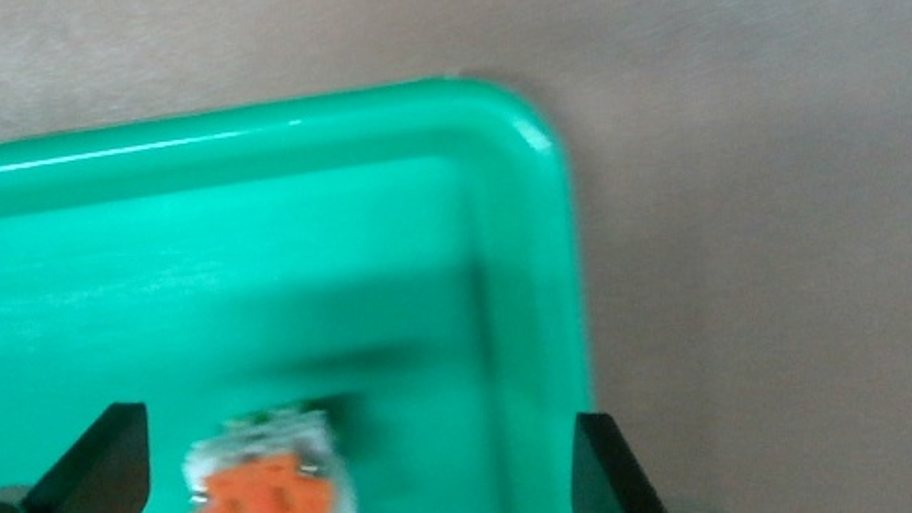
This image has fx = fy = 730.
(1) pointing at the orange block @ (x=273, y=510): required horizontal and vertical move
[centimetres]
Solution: 2.3 cm to the left and 2.1 cm down
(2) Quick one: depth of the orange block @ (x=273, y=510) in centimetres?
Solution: 17.8 cm
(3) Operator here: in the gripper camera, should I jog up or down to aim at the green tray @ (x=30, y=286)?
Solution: up
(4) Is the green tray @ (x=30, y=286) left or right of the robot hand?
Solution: left
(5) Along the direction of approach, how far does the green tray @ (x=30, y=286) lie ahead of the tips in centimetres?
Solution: 3.6 cm
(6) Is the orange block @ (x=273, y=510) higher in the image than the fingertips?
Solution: no
